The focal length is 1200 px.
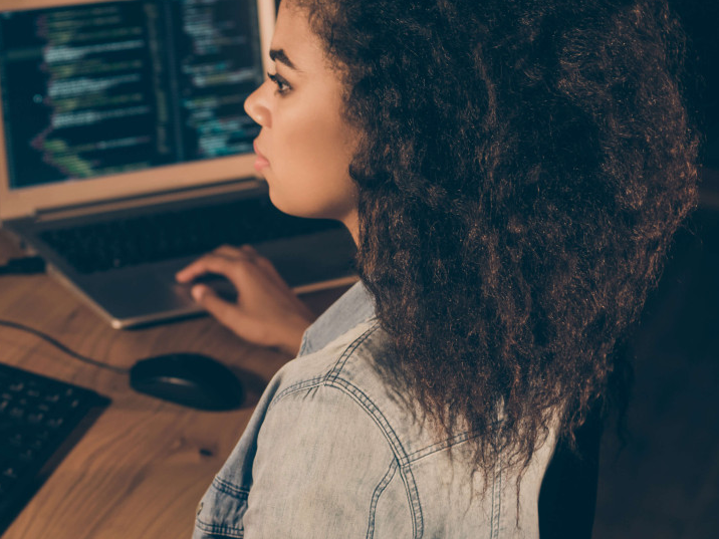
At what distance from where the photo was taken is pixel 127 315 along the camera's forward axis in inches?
47.4

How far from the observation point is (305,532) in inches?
26.5

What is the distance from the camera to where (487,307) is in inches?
27.7

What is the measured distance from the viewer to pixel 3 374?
1.04 meters

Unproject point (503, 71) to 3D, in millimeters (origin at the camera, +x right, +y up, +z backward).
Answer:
(76, 107, -671)

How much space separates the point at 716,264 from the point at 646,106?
2644mm

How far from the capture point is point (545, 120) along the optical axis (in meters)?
0.68

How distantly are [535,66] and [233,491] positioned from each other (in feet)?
1.07

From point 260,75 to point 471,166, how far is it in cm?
84

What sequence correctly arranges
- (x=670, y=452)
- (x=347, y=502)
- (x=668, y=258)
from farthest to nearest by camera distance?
(x=670, y=452) > (x=668, y=258) > (x=347, y=502)

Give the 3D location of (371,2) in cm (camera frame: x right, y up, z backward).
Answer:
(1, 15, -69)

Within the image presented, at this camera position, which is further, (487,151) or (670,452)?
(670,452)

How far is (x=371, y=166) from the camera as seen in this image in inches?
28.0

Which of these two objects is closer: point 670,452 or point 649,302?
point 649,302

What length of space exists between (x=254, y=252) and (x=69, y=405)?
0.34 meters

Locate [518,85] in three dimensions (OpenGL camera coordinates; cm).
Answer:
(8, 10, -67)

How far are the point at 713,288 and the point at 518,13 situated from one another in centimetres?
259

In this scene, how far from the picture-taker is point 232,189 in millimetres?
1462

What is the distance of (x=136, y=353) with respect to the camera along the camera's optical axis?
1.17 meters

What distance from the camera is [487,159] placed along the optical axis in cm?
68

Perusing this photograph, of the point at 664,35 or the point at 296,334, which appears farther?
the point at 296,334

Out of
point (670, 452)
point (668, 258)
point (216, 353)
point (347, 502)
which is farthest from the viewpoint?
point (670, 452)

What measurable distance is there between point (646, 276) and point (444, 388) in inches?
6.4
